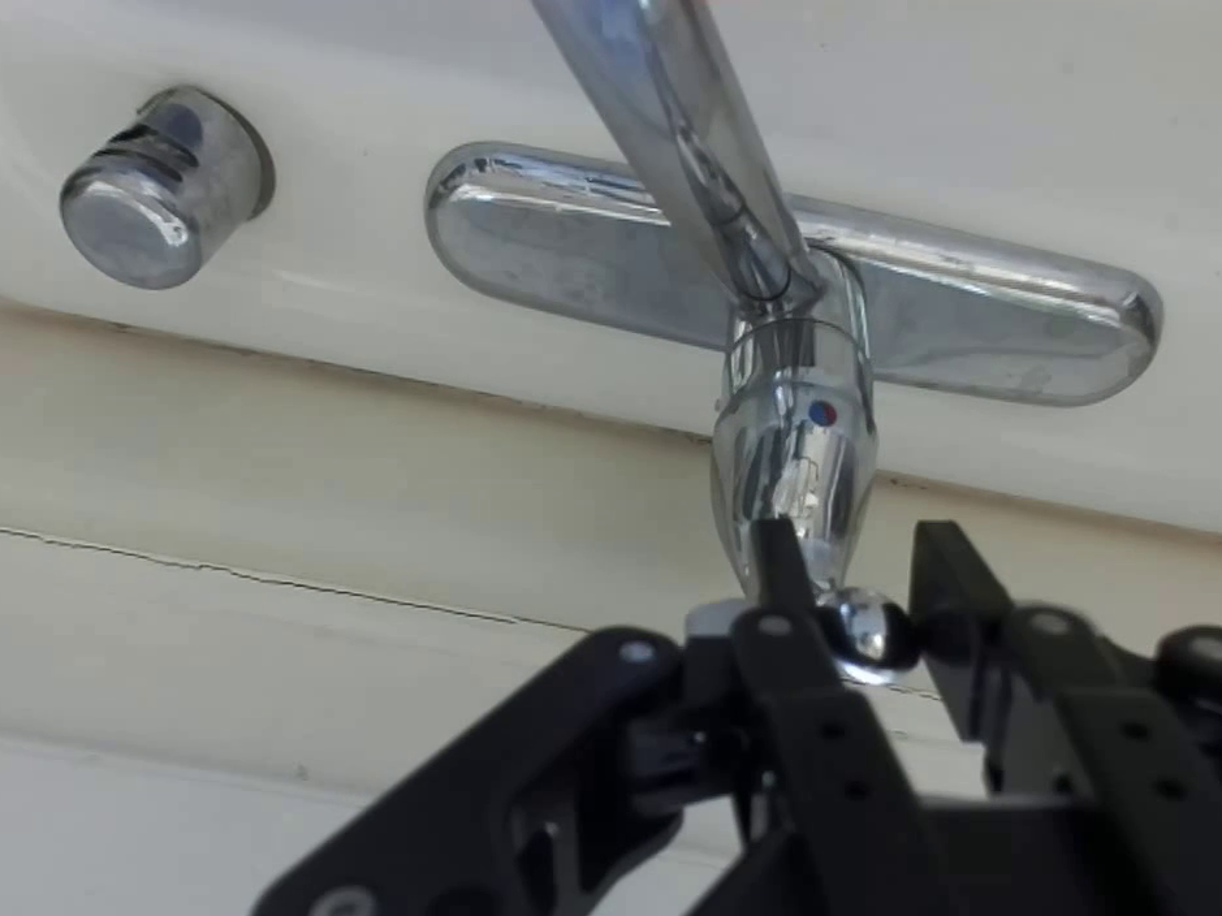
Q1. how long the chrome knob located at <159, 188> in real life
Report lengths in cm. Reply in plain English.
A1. Physically, the chrome knob located at <159, 188> is about 6.8 centimeters in length.

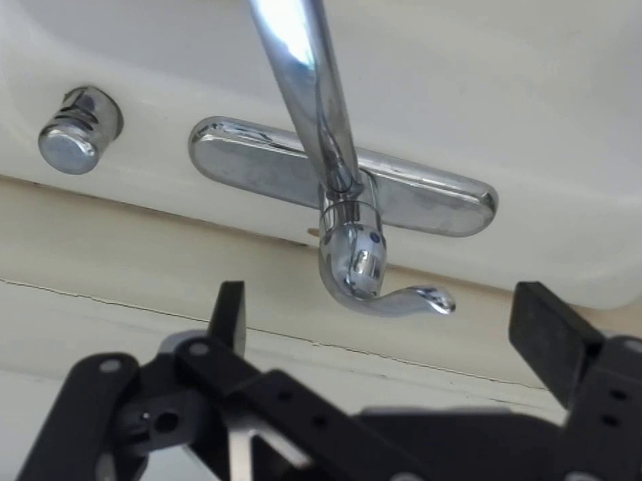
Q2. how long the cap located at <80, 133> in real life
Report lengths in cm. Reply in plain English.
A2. Physically, the cap located at <80, 133> is about 6.8 centimeters in length.

